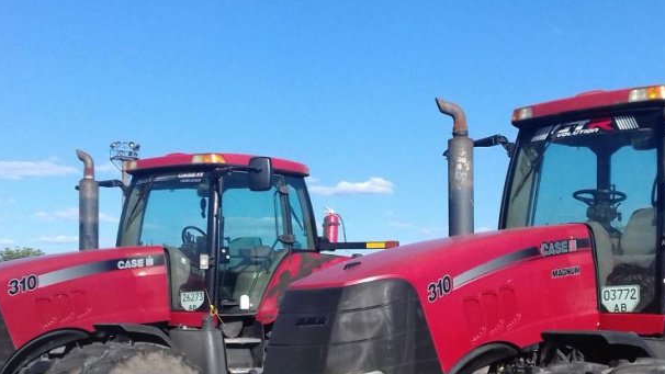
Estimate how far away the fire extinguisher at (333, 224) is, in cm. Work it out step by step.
Endpoints: (335, 210), (328, 242)
True span ≈ 32.0 cm
Apparent span = √((335 − 328)² + (242 − 210)²) = 33 px
Focal length ≈ 980 px
Distance = focal length × true span ÷ apparent span = 980 × 32.0 ÷ 33 = 950.3 cm
